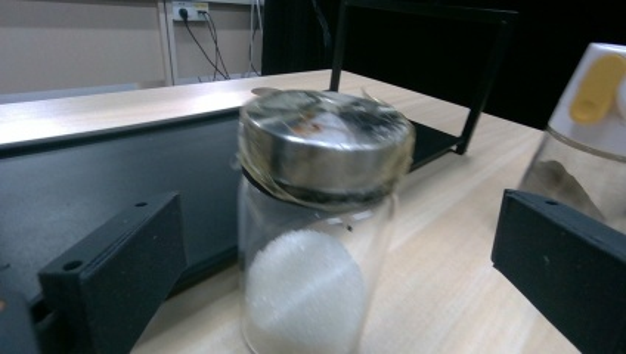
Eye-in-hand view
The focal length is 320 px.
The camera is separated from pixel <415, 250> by 7 inches.
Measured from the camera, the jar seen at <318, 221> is 3 inches away.
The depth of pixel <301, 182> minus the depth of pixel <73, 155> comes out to -6 inches.
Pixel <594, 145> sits 6 inches from the camera.
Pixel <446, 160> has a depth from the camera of 12 inches.
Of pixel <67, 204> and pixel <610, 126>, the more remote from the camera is pixel <67, 204>.
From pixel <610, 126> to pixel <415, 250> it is 4 inches.
